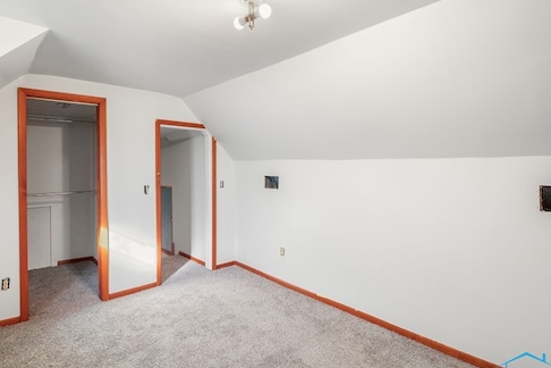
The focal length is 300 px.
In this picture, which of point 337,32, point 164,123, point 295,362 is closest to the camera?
point 337,32

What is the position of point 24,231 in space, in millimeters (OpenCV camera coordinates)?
(-2416, 444, 2830)

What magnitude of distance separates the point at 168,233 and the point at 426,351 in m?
4.19

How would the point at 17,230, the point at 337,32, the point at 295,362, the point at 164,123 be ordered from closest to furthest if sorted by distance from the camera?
the point at 337,32, the point at 295,362, the point at 17,230, the point at 164,123

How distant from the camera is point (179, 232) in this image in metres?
5.16

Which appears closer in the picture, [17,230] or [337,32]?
[337,32]

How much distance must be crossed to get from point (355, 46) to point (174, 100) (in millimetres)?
2549

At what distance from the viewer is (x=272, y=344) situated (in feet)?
8.53

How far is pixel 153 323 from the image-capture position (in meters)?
2.91

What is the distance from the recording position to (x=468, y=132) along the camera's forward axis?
220 cm

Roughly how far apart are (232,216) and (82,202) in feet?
8.17

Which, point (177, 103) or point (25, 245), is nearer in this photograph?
point (25, 245)

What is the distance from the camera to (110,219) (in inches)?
132

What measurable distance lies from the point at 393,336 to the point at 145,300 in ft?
8.33

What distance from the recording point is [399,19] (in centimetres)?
180

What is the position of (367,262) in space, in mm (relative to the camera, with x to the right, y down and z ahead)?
(883, 749, 3036)

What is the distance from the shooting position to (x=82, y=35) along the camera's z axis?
203 cm

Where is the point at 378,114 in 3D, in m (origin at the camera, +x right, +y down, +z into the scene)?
(0.82, -0.57, 2.45)

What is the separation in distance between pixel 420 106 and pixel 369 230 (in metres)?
1.28

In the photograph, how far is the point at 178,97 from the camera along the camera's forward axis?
382 centimetres

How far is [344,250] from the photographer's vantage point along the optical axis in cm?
323

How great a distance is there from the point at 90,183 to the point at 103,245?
2014 mm

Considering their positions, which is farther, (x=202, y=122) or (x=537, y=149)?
(x=202, y=122)
